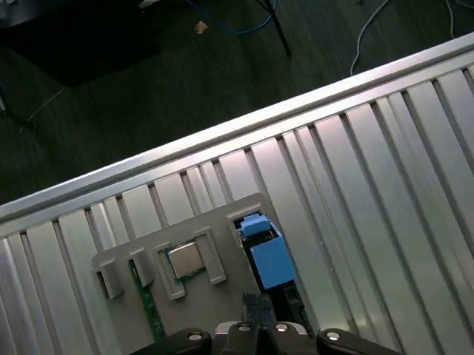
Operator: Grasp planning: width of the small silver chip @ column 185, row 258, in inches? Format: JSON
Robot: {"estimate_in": 1.2}
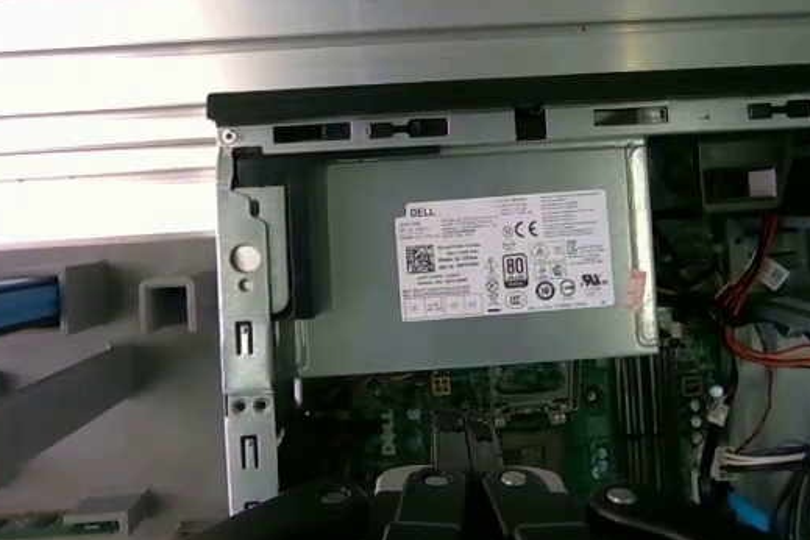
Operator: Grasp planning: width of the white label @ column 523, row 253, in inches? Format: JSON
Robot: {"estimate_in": 1.7}
